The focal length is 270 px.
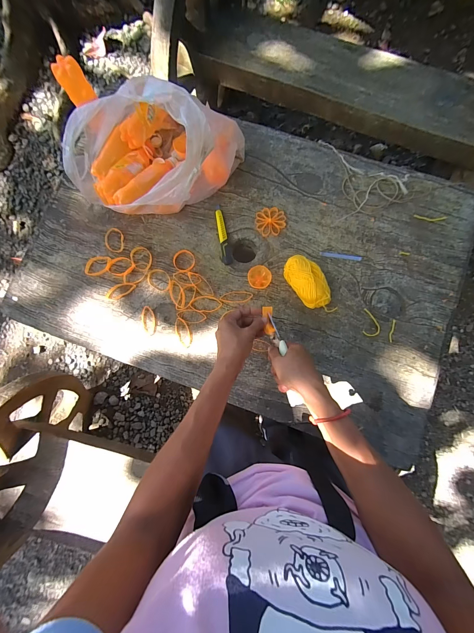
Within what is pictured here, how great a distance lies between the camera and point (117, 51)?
146.3 centimetres

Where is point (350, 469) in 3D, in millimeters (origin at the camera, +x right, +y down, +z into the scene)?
(143, 193, 338)

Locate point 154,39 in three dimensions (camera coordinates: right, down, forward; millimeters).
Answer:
(-248, -834, 808)

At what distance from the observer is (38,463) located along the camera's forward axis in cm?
86.4

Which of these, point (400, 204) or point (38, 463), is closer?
point (400, 204)

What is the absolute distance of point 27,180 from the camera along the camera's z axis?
4.746 ft

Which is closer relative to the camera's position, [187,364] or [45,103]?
[187,364]

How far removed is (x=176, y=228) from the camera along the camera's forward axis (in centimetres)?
60.4

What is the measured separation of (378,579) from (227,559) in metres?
0.109

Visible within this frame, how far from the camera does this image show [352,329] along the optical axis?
557 millimetres

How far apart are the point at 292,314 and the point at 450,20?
184.7cm

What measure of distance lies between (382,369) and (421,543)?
12.52 inches

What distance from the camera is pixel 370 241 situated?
577 millimetres

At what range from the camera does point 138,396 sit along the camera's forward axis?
1293mm

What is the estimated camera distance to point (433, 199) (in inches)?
22.90

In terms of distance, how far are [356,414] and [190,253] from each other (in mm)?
480

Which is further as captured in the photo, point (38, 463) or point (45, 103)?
point (45, 103)

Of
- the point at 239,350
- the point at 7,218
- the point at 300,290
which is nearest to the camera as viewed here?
the point at 239,350

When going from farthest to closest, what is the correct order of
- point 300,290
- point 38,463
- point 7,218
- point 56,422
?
point 7,218 > point 56,422 > point 38,463 > point 300,290

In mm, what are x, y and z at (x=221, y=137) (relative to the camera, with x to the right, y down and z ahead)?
(-31, -353, 529)

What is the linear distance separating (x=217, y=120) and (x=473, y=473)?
1.651 metres

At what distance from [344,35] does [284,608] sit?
2.064 m

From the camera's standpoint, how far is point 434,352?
0.541 metres
